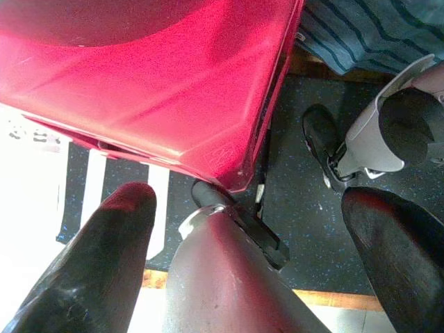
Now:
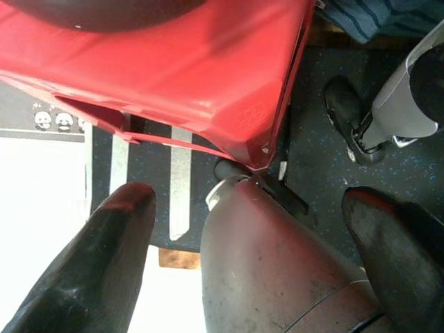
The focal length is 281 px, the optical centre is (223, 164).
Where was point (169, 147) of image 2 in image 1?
[147, 165]
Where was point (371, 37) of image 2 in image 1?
[348, 69]
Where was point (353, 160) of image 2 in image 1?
[328, 187]
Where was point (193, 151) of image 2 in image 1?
[171, 170]
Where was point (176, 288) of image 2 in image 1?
[146, 309]
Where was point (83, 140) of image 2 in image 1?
[59, 151]
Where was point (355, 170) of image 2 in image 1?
[330, 196]
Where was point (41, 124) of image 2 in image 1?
[15, 132]
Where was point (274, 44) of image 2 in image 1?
[245, 89]
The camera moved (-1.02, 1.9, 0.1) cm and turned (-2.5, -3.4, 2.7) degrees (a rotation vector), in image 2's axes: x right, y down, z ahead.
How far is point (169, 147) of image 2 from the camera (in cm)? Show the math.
Same point in image 1: (147, 165)
Lens distortion: small
Corrected for the turn = (147, 165) rotated by (2.5, 3.4, -2.7) degrees = (164, 156)
Disparity in y = 156 - 147 = 9 px, too small to triangulate
Estimated depth ≈ 65.0 cm
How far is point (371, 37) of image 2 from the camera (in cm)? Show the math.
Same point in image 1: (348, 69)
Lens distortion: small
Corrected for the turn = (348, 69) rotated by (2.5, 3.4, -2.7) degrees = (366, 46)
Disparity in y = 46 - 37 = 9 px, too small to triangulate
Estimated depth ≈ 53.0 cm
